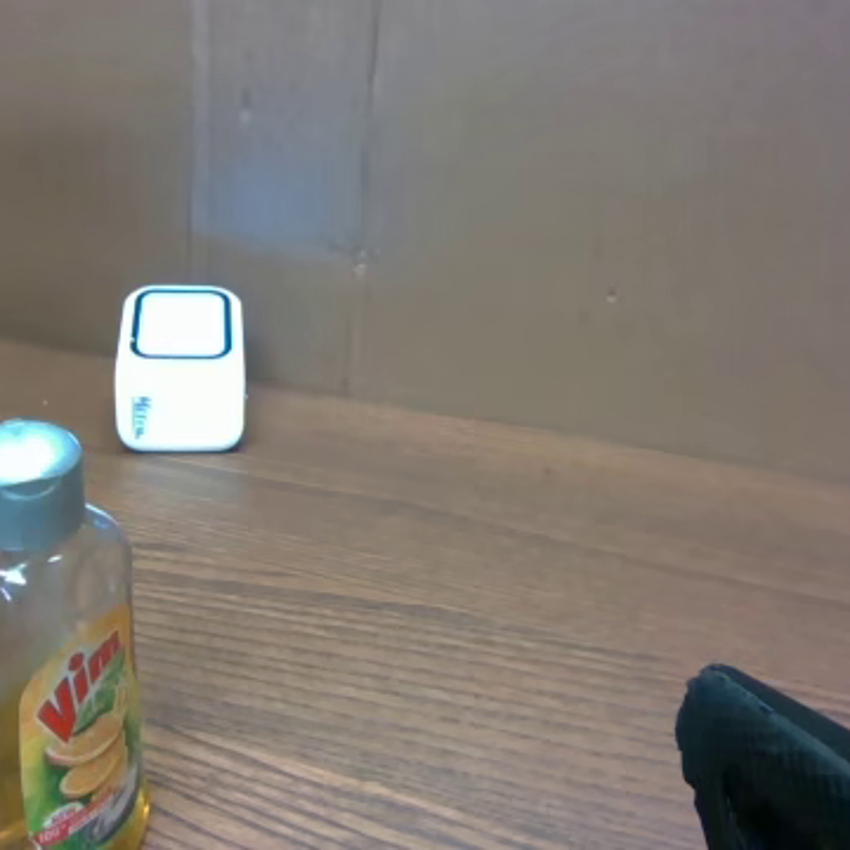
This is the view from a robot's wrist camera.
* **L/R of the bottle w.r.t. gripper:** left
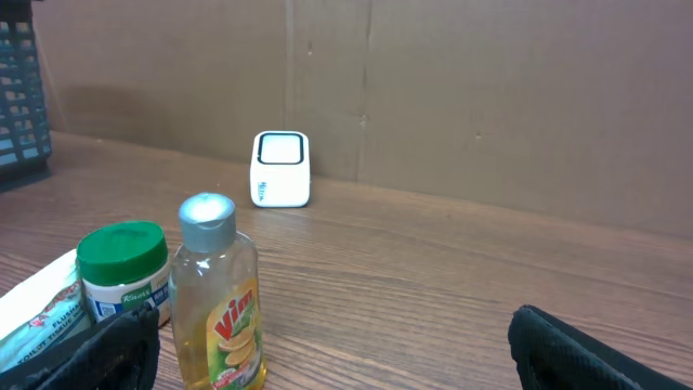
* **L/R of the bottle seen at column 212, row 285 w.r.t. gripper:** left
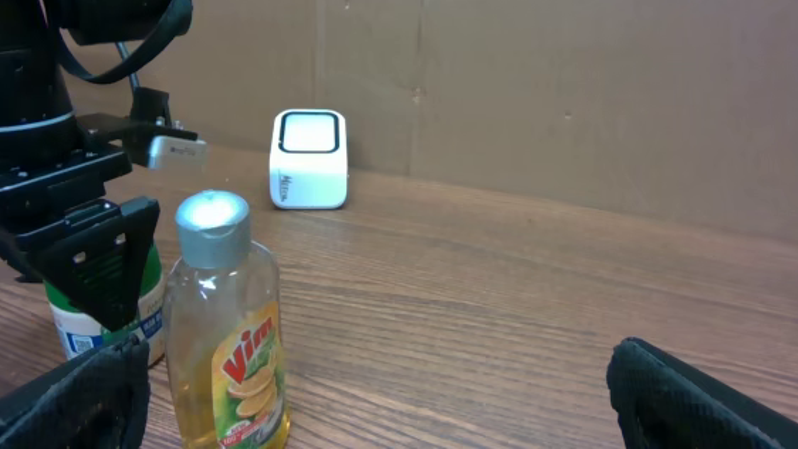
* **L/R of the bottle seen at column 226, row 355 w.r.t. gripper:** left
